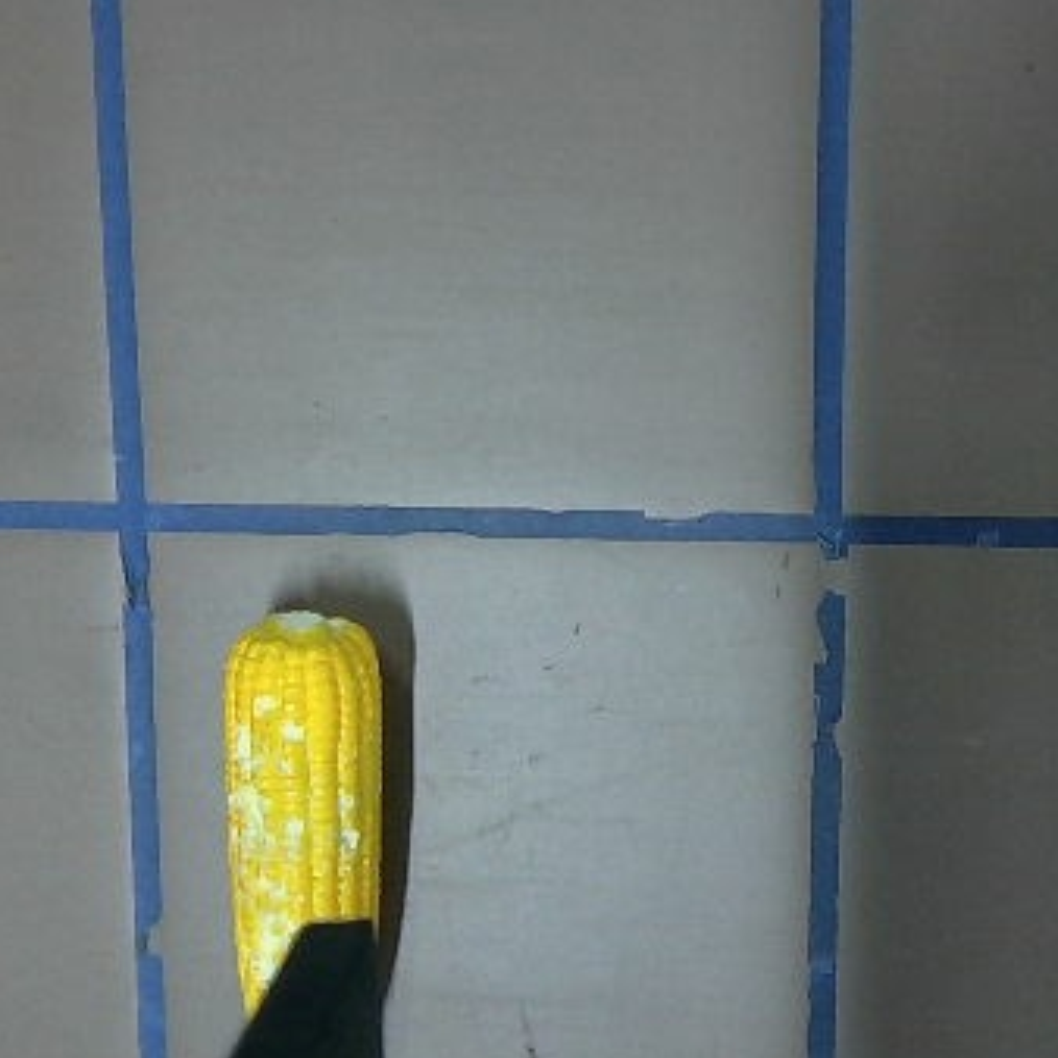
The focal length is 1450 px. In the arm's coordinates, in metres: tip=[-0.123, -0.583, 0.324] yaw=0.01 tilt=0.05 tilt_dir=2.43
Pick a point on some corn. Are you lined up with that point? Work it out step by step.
Corn: pixel (302, 690)
Spot straight below the gripper: (778, 519)
Gap right in the image ~ -0.150 m
Gap up in the image ~ -0.045 m
Image right, in the arm's axes = (cos(yaw), sin(yaw)) = (cos(0.01), sin(0.01)) = (1.000, 0.010)
Image up, in the arm's axes = (-sin(yaw), cos(yaw)) = (-0.010, 1.000)
Move = gap right * image right + gap up * image up = -0.150 * (1.000, 0.010) + (-0.045) * (-0.010, 1.000) = (-0.150, -0.046) m
Goal = tip + move = (-0.123, -0.583) + (-0.150, -0.046) = (-0.273, -0.629) m
Distance to move = sqrt((-0.150)**2 + (-0.046)**2) = 0.157 m
Lined up (within 0.02 m)? 0.157 >= 0.02, so no
